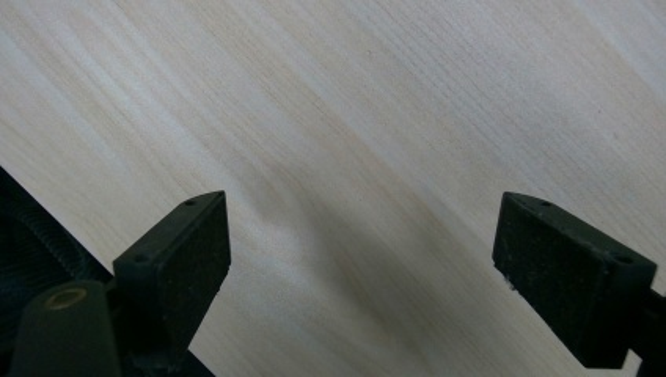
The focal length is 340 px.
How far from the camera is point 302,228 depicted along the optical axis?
0.428 ft

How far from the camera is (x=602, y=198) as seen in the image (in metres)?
0.121

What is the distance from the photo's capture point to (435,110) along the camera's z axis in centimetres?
12.2

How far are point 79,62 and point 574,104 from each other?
0.596 feet

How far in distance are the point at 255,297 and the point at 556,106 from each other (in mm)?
132

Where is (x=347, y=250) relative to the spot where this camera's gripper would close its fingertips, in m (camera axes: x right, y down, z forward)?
(-0.003, 0.017, 0.018)

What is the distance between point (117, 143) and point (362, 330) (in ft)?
0.394

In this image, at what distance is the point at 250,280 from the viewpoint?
134 mm

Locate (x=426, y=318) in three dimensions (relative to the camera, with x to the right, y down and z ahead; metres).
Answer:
(0.036, 0.050, 0.131)

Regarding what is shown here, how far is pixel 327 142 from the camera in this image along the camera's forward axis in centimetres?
12.6

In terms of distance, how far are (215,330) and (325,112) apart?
0.098 meters

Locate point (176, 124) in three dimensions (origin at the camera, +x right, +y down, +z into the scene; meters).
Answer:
(-0.059, -0.024, 0.129)

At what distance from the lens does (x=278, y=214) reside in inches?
5.13

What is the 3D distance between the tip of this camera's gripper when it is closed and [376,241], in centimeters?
2.3

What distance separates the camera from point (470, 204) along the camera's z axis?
0.125 m

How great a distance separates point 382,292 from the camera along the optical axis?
0.431 ft

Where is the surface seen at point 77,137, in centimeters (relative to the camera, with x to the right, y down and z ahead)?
(-9.9, -2.0, 13.2)

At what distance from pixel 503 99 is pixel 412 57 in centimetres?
3.5

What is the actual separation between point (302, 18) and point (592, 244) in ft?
0.358

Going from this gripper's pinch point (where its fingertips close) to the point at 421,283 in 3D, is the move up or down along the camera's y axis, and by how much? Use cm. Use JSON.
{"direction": "down", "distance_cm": 3.0}

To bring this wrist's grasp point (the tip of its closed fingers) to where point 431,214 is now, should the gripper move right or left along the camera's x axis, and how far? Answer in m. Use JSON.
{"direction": "right", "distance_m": 0.028}

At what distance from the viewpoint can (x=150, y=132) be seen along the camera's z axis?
0.130 m
